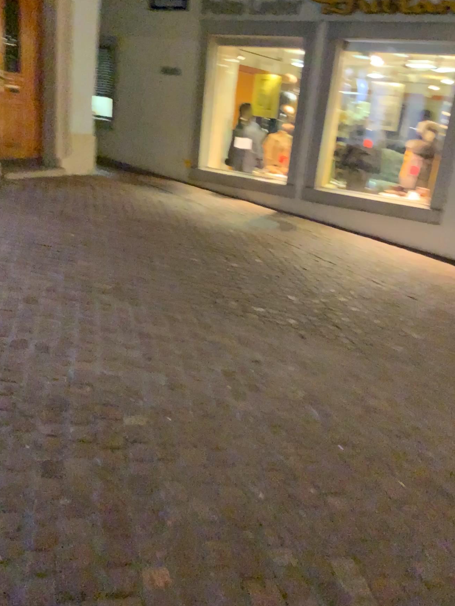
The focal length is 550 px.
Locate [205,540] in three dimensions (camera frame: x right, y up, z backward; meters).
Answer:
(-0.07, -0.77, -1.78)

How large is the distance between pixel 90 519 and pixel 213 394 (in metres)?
1.08

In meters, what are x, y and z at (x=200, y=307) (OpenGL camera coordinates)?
(-0.19, -0.03, -3.84)

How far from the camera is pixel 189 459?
85.7 inches

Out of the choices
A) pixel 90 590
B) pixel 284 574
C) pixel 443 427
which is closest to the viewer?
pixel 90 590

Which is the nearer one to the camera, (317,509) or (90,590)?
(90,590)

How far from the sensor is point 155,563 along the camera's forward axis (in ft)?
5.39

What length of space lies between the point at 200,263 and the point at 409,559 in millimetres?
3336

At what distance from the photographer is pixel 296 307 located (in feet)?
14.2

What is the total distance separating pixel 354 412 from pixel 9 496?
5.79 ft

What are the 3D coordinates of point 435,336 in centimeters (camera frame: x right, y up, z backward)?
(170, -27, -452)

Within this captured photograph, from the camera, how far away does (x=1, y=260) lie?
3.82 meters

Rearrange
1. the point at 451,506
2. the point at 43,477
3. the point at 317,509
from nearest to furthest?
the point at 43,477
the point at 317,509
the point at 451,506

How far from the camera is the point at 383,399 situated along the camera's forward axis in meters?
3.12

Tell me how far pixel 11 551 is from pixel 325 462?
132 centimetres

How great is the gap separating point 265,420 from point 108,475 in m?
0.88

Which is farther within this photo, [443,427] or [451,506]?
[443,427]

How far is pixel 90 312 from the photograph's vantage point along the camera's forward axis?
333cm

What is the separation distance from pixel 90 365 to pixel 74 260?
1.69 meters

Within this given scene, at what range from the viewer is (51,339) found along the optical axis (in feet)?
9.45

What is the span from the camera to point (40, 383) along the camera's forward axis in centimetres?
244

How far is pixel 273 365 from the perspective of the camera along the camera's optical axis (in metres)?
3.21
